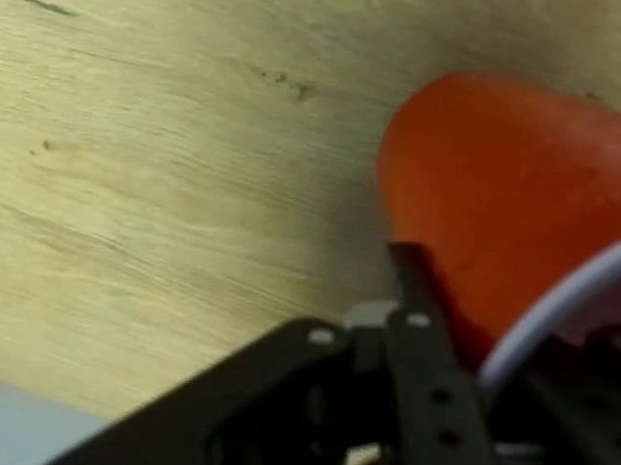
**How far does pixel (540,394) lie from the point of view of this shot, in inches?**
4.1

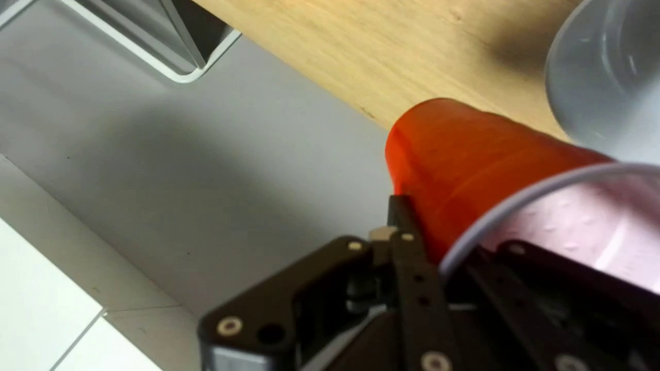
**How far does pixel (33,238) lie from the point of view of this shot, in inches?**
28.2

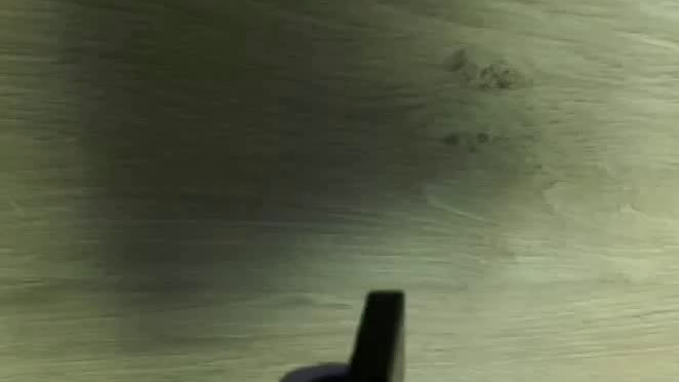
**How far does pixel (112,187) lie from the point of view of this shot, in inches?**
9.8

